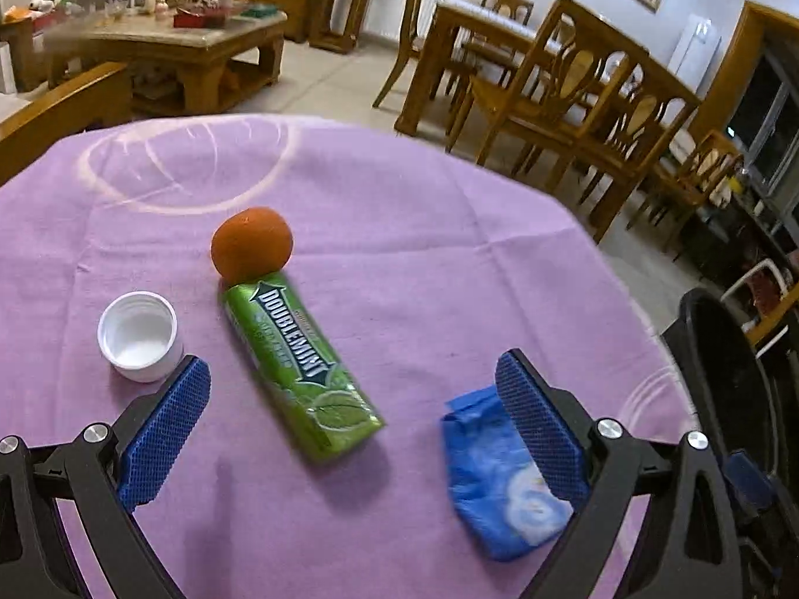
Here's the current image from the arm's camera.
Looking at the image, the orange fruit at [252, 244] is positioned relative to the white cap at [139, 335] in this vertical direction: up.
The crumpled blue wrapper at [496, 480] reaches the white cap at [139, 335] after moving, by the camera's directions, 15.5 cm to the left, 6.1 cm up and 1.1 cm forward.
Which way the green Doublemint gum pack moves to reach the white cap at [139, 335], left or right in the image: left.
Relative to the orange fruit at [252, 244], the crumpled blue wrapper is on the right in the image.
